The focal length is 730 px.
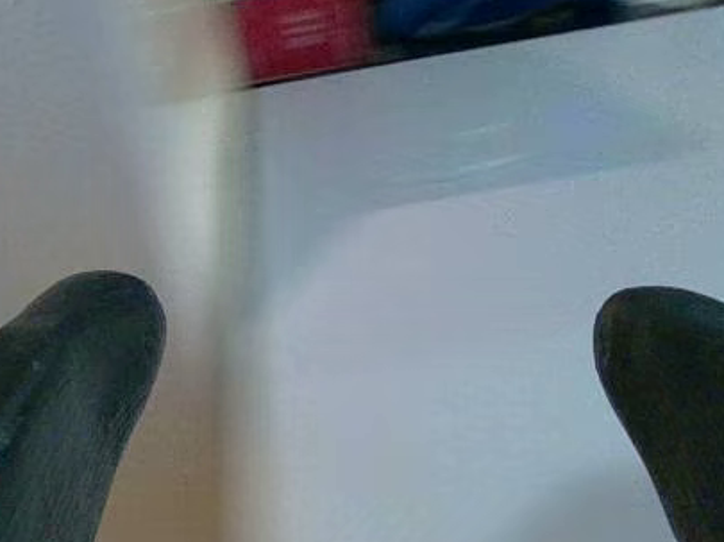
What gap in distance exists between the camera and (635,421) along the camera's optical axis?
0.324 feet

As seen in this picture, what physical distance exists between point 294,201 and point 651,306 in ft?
1.38

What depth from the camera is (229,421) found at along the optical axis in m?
0.30

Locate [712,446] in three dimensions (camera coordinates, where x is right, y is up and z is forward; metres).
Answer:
(0.038, -0.019, 0.081)

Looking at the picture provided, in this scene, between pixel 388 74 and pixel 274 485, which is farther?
pixel 388 74

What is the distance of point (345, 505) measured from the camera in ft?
0.83

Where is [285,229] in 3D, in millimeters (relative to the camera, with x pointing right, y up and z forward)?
(-49, 26, 462)

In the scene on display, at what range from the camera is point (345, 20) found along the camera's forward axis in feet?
2.74

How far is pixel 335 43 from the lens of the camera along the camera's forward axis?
842mm

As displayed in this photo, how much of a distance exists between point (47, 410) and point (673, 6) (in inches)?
39.31

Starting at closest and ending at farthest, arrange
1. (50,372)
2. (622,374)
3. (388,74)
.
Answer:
1. (50,372)
2. (622,374)
3. (388,74)

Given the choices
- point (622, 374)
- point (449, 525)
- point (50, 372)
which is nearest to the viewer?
point (50, 372)

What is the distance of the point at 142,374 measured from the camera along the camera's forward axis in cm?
9.6

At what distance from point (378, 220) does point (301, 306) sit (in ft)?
0.34

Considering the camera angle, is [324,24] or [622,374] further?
[324,24]

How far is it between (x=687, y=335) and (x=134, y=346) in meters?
0.07

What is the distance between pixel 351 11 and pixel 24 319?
2.671ft

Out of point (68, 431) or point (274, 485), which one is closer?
point (68, 431)

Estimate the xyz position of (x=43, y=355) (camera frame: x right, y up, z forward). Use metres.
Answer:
(-0.032, -0.008, 0.071)

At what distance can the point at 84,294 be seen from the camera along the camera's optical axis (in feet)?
0.29

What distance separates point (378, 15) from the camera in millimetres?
916

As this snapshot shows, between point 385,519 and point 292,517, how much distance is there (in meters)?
0.03

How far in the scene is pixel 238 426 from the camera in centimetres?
29.6
